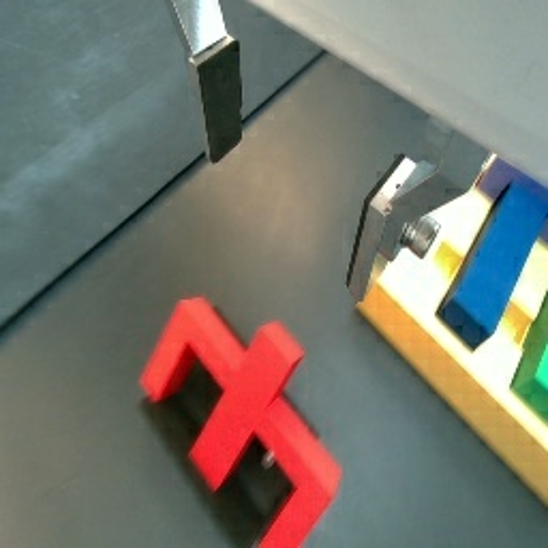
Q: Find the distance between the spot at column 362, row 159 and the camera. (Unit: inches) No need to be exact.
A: 17 inches
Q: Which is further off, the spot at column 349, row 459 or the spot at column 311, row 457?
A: the spot at column 349, row 459
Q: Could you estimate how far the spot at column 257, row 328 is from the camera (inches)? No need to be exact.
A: 13 inches
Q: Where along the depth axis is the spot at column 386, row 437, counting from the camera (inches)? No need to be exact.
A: 12 inches
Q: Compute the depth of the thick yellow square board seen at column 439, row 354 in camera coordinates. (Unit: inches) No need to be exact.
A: 12 inches
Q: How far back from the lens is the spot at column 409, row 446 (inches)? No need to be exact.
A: 12 inches
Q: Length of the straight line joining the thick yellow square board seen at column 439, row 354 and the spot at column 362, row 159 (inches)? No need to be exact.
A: 9 inches
